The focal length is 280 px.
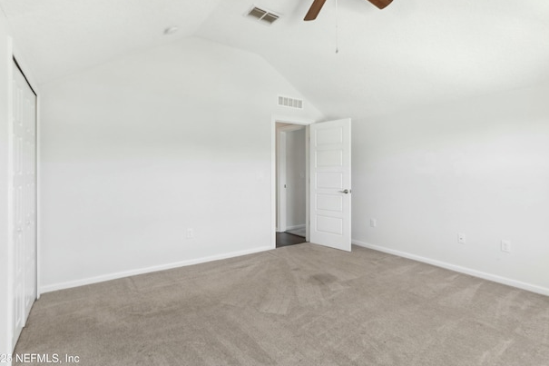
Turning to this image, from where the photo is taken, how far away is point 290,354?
1.88 metres

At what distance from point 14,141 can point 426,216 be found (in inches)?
170

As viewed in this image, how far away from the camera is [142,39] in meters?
2.77

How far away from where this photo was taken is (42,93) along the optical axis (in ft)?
9.02

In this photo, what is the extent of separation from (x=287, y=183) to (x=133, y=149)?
3.41 meters

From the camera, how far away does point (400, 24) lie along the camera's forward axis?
270 cm

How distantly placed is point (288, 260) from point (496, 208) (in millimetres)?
2538

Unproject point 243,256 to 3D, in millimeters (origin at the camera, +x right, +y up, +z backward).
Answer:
(-450, -1063, -4015)

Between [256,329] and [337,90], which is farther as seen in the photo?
[337,90]

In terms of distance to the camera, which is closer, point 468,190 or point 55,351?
point 55,351

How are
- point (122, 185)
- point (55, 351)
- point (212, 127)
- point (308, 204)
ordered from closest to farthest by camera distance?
point (55, 351)
point (122, 185)
point (212, 127)
point (308, 204)

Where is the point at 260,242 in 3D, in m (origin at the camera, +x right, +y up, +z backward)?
(-0.21, -0.91, -4.28)

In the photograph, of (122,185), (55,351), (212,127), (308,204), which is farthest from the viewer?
(308,204)

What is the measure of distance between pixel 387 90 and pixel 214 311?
11.1ft

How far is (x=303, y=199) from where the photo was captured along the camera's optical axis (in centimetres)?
619

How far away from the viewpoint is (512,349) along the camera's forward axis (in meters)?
1.97

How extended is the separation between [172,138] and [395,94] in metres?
2.99

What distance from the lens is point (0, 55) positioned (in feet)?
4.71

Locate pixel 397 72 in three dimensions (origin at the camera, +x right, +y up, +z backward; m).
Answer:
(1.48, 1.33, -3.37)

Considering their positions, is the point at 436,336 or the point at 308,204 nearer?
the point at 436,336

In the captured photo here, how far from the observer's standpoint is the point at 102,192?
3.06m

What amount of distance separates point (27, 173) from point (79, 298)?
126 cm

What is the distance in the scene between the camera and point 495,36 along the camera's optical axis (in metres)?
2.53
